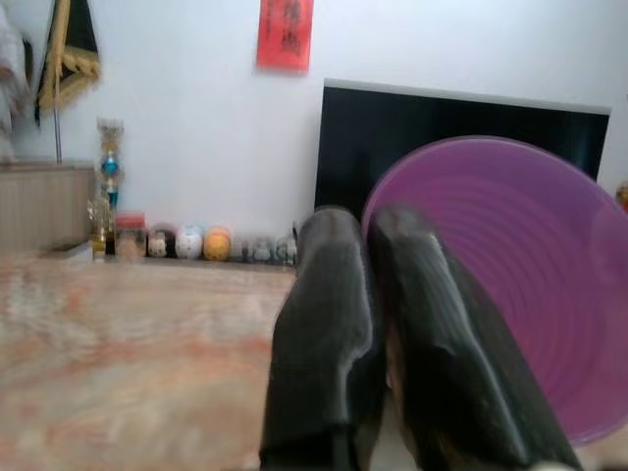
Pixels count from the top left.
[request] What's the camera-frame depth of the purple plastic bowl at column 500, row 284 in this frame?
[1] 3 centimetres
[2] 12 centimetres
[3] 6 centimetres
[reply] [2] 12 centimetres
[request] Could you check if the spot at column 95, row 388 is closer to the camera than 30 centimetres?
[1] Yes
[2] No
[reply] [2] No
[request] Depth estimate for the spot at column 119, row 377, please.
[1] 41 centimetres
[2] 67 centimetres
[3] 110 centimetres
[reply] [1] 41 centimetres
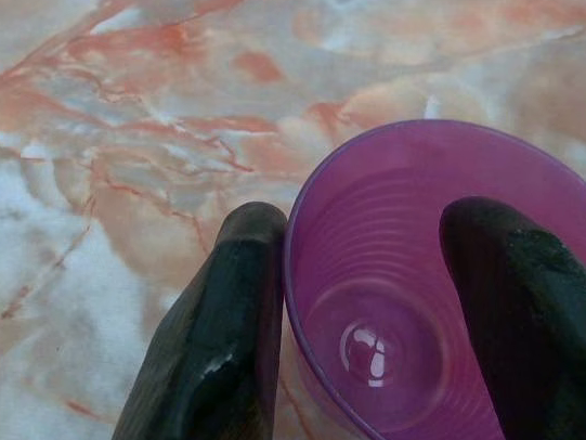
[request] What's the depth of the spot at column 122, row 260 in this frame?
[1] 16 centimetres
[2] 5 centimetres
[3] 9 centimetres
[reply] [1] 16 centimetres
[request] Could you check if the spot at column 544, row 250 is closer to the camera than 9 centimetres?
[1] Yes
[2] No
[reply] [1] Yes
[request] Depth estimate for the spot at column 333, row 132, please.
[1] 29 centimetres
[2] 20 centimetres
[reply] [2] 20 centimetres
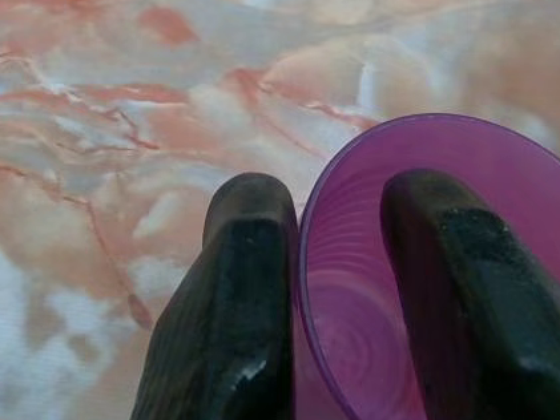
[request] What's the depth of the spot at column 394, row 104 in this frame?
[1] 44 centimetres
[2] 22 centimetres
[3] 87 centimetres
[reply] [2] 22 centimetres
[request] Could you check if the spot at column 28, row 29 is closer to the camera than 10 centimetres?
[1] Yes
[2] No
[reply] [2] No
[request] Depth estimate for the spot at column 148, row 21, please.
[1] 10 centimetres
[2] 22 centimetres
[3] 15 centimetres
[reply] [2] 22 centimetres
